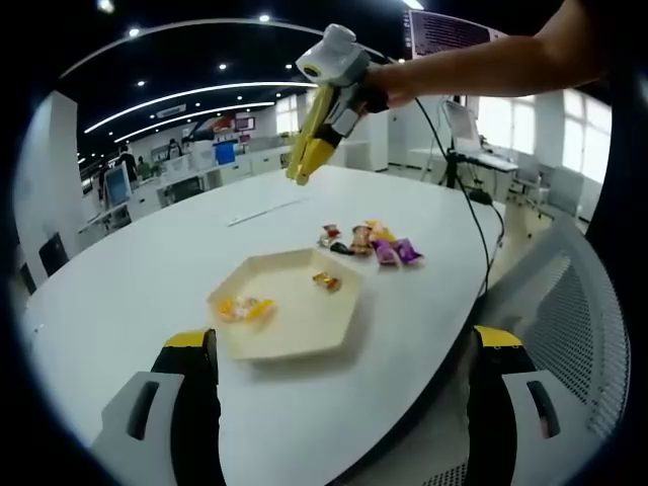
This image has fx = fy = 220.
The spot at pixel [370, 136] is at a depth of 4.096 metres.
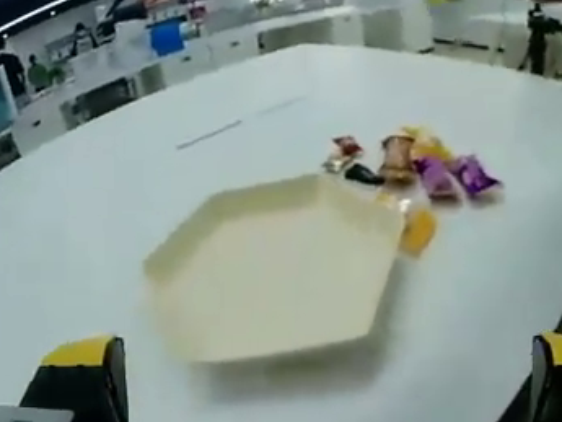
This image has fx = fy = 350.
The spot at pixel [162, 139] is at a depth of 0.647 metres.
